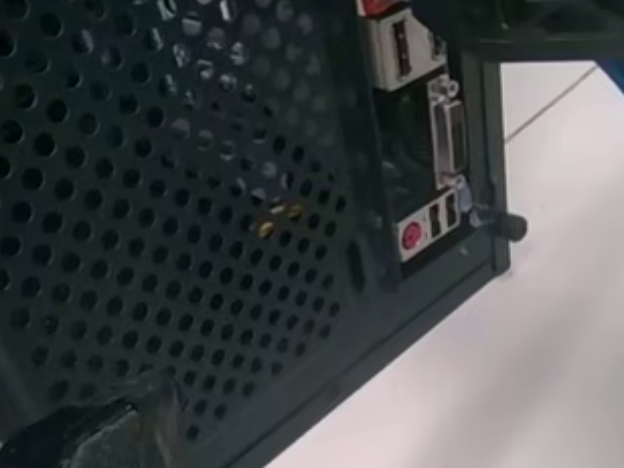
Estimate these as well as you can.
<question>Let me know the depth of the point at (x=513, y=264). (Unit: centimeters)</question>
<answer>30.7 cm.</answer>
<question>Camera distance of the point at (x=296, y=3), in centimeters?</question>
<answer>21.2 cm.</answer>
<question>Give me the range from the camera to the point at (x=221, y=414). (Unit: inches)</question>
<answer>8.9 in.</answer>
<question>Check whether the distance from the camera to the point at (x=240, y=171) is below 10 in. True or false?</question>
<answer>True.</answer>
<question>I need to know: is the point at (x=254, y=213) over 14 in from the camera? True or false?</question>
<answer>False.</answer>
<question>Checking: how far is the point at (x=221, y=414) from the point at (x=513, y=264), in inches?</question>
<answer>5.4 in.</answer>
